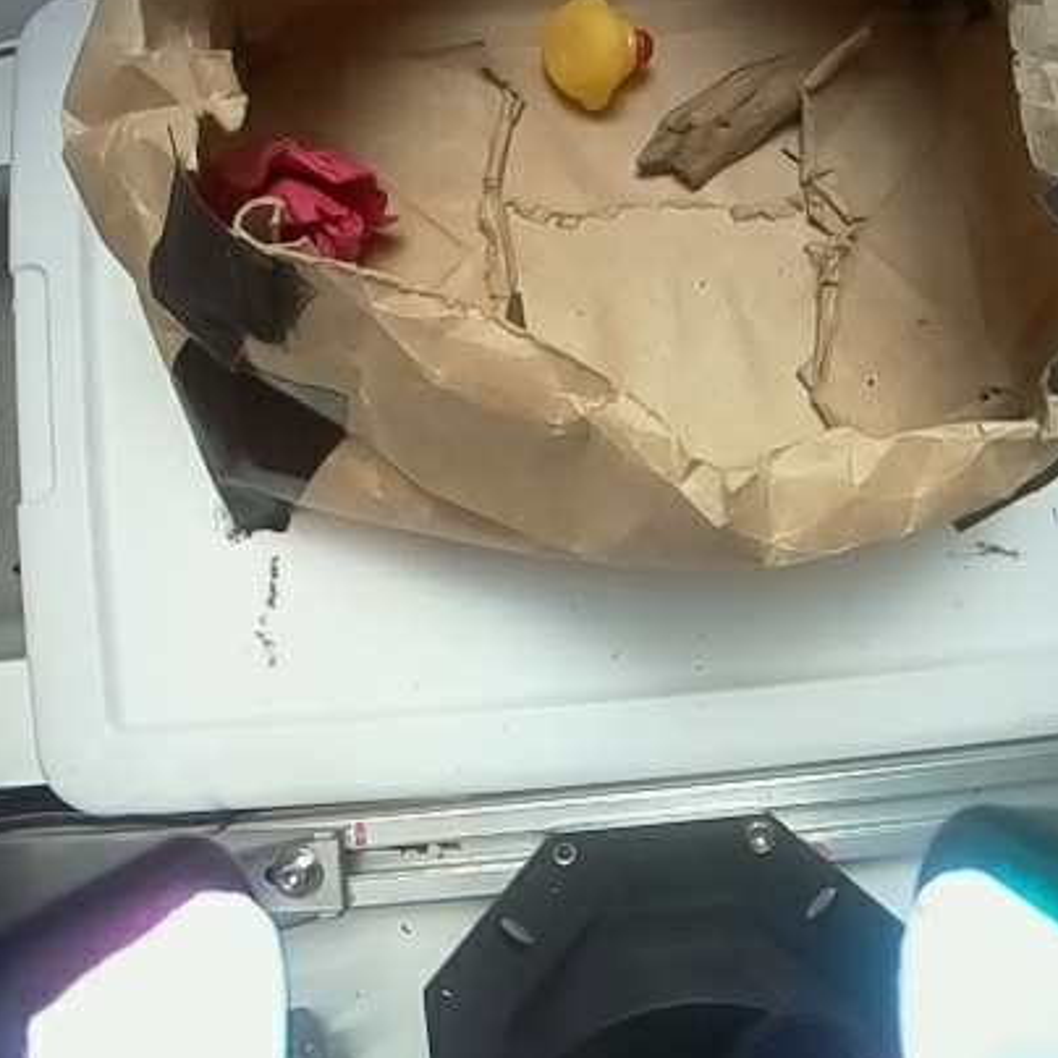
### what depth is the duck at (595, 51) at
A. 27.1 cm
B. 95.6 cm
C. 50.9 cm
A.

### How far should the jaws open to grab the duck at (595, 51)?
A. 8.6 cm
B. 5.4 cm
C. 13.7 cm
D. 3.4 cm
D.

